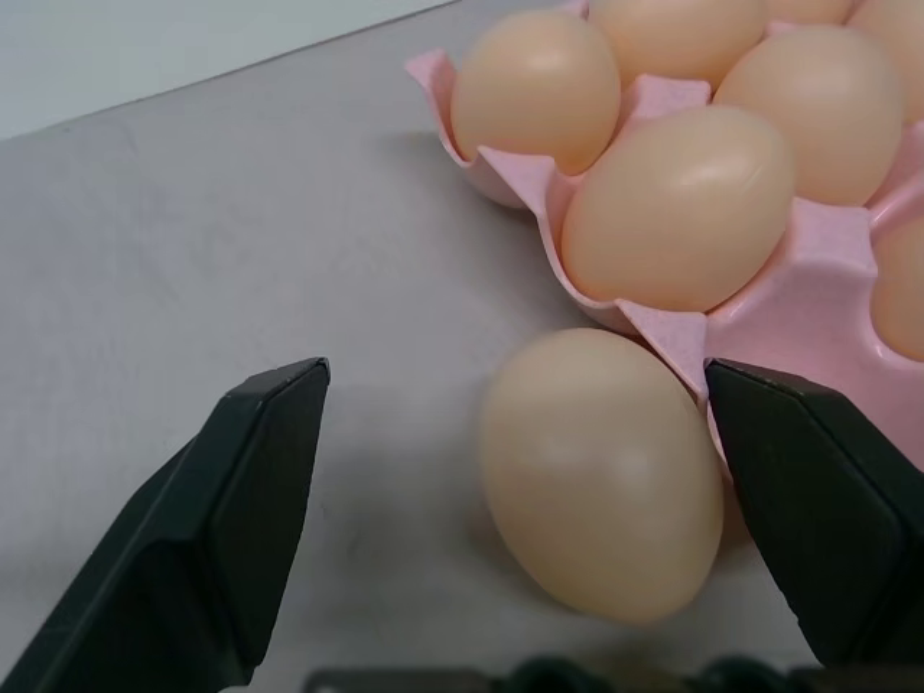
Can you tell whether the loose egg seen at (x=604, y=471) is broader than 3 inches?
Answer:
No.
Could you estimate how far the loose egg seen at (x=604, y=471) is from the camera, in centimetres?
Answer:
Around 8.1 centimetres.
